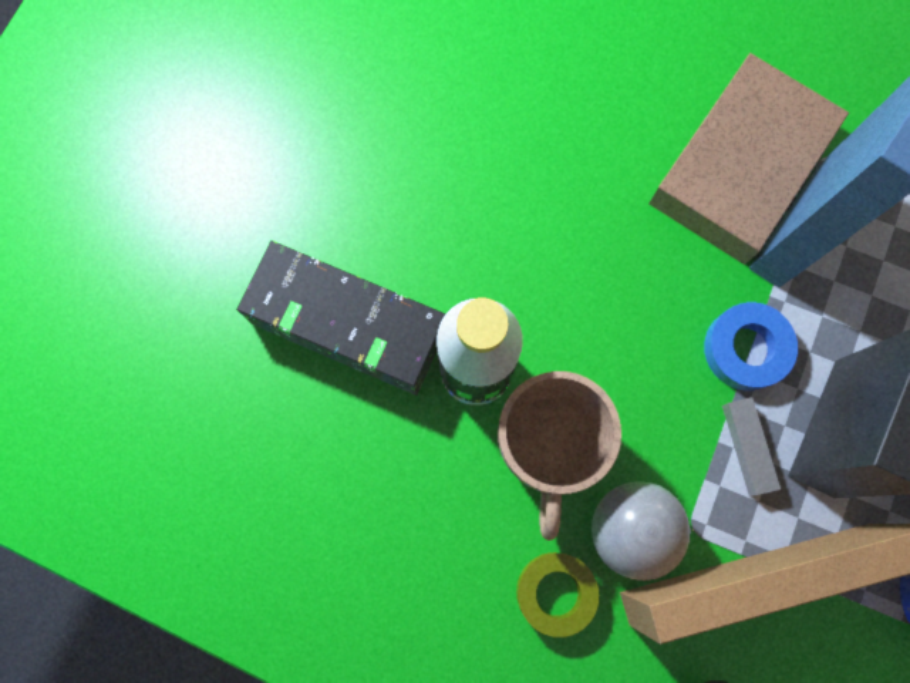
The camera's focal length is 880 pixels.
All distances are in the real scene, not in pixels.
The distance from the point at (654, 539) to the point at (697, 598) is 5.2 centimetres.
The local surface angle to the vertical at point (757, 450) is 90°.
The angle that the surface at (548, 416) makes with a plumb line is 90°.
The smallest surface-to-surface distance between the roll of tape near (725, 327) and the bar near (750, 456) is 0.7 centimetres.
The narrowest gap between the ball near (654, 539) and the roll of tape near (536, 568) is 1.2 centimetres.
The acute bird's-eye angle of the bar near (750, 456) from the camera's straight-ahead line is 13°.
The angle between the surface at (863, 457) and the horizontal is 90°.
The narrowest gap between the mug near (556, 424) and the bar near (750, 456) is 9.6 centimetres.
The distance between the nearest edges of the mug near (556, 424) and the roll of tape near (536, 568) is 1.6 centimetres.
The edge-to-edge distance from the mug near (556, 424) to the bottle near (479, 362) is 0.9 centimetres.
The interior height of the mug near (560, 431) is 7.0 centimetres.
